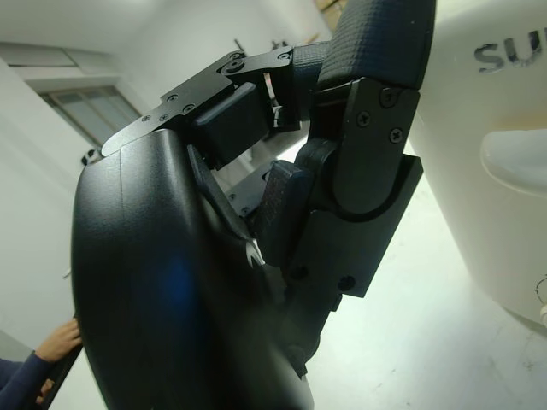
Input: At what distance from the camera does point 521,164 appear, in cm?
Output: 6.3
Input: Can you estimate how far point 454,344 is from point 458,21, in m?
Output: 0.170
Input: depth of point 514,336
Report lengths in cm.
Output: 13.3
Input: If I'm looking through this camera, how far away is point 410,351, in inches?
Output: 6.4
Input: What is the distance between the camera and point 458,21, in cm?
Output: 6.6
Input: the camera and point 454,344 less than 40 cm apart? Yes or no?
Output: Yes.
